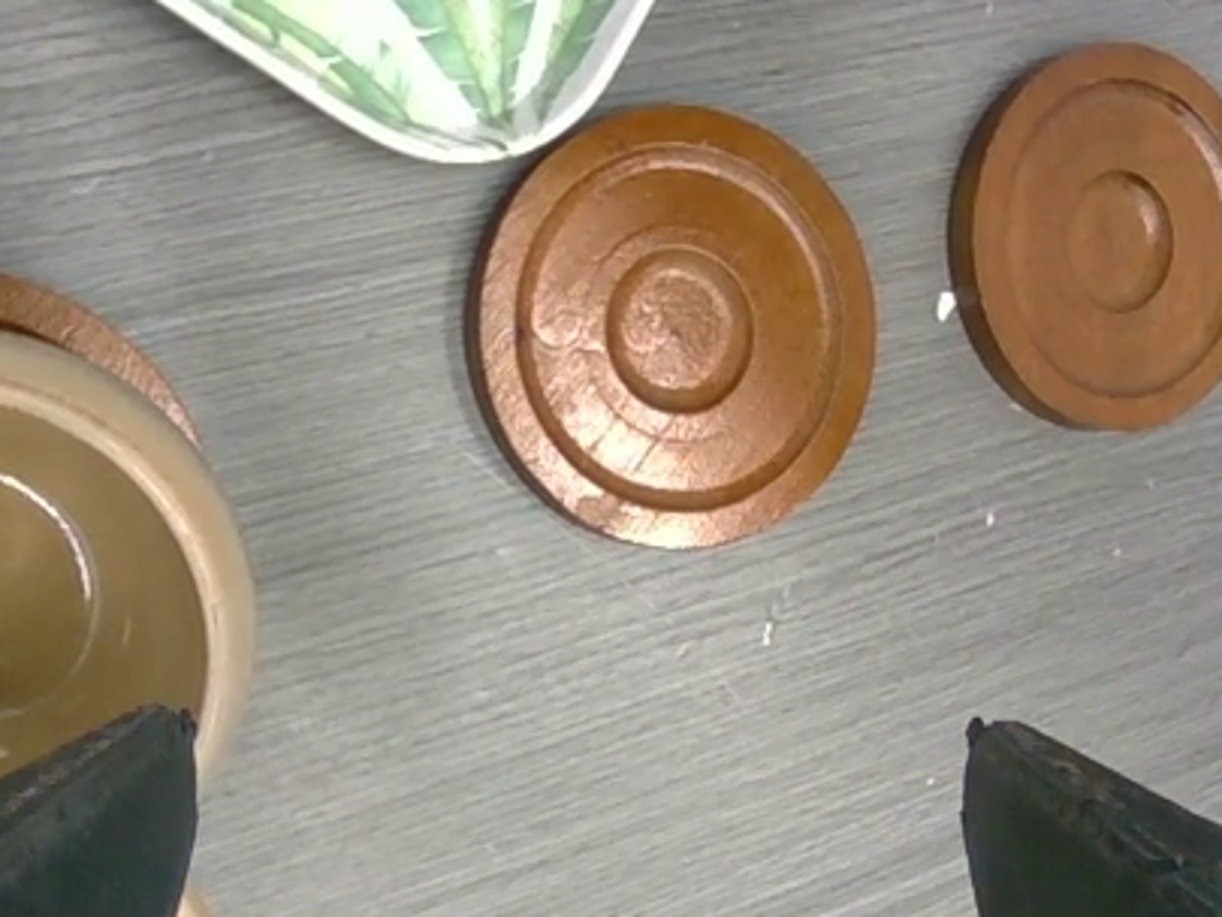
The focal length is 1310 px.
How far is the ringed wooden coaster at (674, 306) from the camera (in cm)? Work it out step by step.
Actual size: about 10.7 cm
Edges: (672, 107), (672, 544)
Apparent size = 544 - 107 = 437 px
Depth = focal length * actual size / apparent size = 1310 * 10.7 / 437 = 32.1 cm
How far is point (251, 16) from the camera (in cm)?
28.3
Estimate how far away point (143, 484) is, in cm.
19.9
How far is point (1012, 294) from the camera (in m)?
0.36
